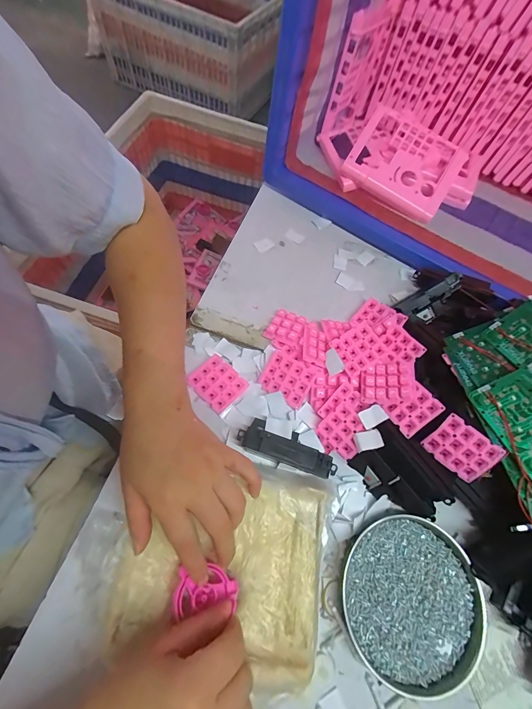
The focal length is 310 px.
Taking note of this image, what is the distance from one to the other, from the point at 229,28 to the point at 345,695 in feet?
6.498

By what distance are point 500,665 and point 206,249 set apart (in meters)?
1.190

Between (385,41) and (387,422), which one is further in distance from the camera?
(385,41)

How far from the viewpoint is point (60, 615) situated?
0.271 m

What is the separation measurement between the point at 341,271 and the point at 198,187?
1.050 metres

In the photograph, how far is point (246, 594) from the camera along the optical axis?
0.273 metres

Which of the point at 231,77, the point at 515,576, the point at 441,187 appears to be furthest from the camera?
the point at 231,77

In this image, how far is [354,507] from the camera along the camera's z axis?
32.8 cm

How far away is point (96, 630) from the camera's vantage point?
26.8cm

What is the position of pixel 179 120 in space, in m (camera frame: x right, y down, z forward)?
(-0.289, -0.780, 1.023)

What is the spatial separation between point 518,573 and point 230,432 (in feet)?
1.064

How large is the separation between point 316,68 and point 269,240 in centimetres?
23.1

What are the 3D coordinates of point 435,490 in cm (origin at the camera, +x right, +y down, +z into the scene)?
(17.6, 14.1, 31.7)

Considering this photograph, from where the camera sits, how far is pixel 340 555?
0.315 m

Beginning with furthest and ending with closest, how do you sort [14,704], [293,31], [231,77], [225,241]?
1. [231,77]
2. [225,241]
3. [293,31]
4. [14,704]

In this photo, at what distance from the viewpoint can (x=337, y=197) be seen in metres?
0.491

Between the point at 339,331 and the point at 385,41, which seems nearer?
the point at 339,331

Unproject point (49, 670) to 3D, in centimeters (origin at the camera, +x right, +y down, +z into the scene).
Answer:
(-18.1, 26.4, 25.6)

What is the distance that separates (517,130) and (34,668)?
91.4 cm

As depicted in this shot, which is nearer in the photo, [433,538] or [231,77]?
[433,538]

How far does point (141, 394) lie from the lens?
0.271 m

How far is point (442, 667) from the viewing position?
0.278 meters

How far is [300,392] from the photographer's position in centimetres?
36.8
